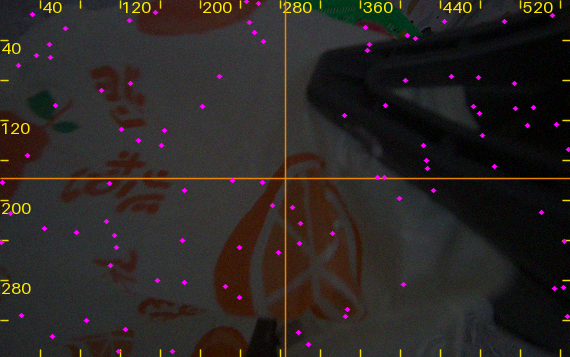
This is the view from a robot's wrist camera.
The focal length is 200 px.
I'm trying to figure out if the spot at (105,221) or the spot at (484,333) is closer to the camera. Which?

In the comparison between the spot at (105,221) and the spot at (484,333), the closer to the camera is the spot at (105,221).

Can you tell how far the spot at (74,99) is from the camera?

The distance between the lens and the spot at (74,99) is 10.6 centimeters.

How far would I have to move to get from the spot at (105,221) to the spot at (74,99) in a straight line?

The distance from the spot at (105,221) to the spot at (74,99) is 6.5 centimeters.

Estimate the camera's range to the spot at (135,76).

Measured from the camera, the spot at (135,76) is 10.5 centimeters away.

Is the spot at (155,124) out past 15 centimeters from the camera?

No

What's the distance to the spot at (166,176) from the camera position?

Looking through the camera, the spot at (166,176) is about 10.1 centimeters away.

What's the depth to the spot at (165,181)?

The z-distance from the camera to the spot at (165,181) is 10.1 centimeters.

